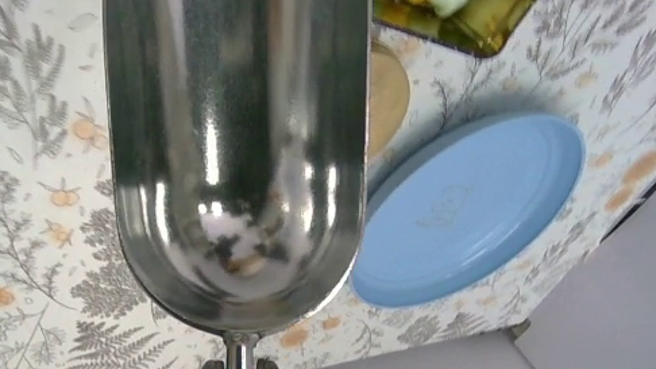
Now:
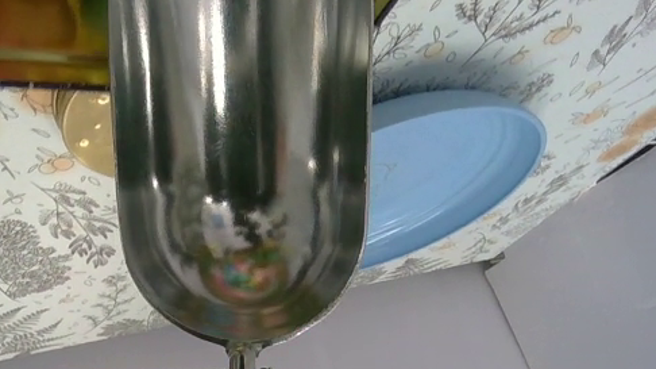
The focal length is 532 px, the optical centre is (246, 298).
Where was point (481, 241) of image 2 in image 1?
[516, 297]
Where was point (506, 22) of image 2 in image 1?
[554, 64]
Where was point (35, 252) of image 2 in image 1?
hidden
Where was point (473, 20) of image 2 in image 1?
[535, 60]
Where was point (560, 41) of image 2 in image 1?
[585, 85]
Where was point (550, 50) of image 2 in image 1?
[578, 93]
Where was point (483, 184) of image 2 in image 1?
[532, 212]
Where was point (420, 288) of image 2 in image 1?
[462, 356]
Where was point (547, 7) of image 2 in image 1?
[578, 55]
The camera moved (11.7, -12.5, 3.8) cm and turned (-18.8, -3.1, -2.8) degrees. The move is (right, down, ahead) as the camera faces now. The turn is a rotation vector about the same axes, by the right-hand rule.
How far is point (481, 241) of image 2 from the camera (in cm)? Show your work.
In image 1: (516, 297)
Lens distortion: small
Without the rotation = (516, 297) rotated by (18.8, 3.1, 2.8) degrees = (573, 129)
Parallax in y = 129 - 241 = -112 px
Pixels from centre = 129 - 298 = -169 px
Depth = (focal length * move down - pixels from centre * move ahead) / parallax = (532 * (-12.5) - (-169) * 3.8) / (-112) = (-6650 - (-642.2)) / (-112) = -6007.8 / (-112) = 53.6 cm
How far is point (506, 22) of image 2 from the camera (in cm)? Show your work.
In image 1: (554, 64)
Lens distortion: small
Without the rotation = (554, 64) rotated by (18.8, 3.1, 2.8) degrees = (695, -184)
Parallax in y = -184 - 22 = -206 px
Pixels from centre = -184 - 298 = -482 px
Depth = (focal length * move down - pixels from centre * move ahead) / parallax = (532 * (-12.5) - (-482) * 3.8) / (-206) = (-6650 - (-1831.6)) / (-206) = -4818.4 / (-206) = 23.4 cm
